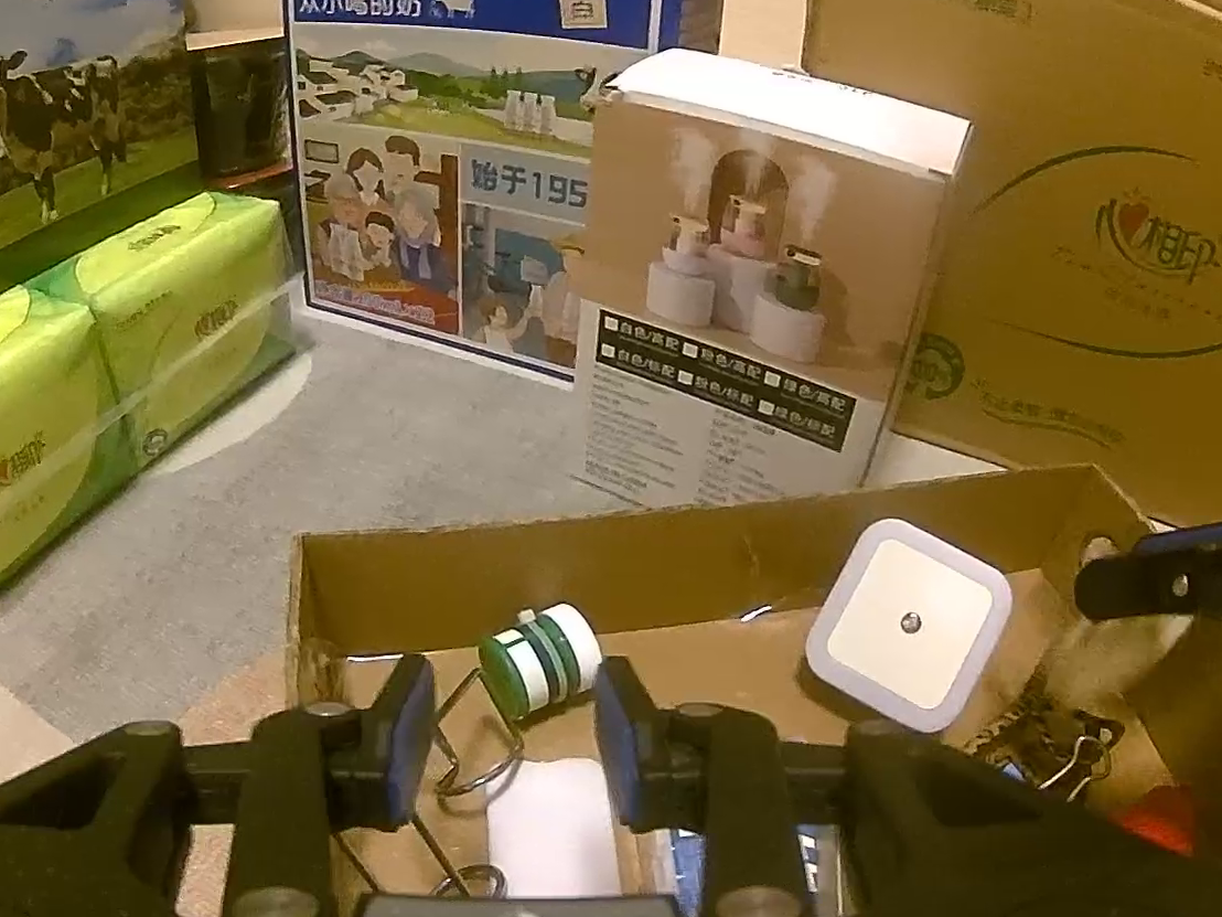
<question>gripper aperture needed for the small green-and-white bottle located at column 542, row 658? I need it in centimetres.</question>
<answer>around 4 cm</answer>
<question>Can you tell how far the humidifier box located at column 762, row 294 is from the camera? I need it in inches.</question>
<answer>around 11 in</answer>
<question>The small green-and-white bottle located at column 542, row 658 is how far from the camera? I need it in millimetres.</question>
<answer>around 264 mm</answer>
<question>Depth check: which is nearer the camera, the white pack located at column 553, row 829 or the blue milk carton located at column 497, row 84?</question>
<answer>the white pack</answer>
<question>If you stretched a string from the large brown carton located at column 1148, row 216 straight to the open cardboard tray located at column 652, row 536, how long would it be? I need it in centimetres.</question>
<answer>around 29 cm</answer>
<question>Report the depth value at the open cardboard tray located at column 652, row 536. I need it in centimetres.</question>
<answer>around 28 cm</answer>
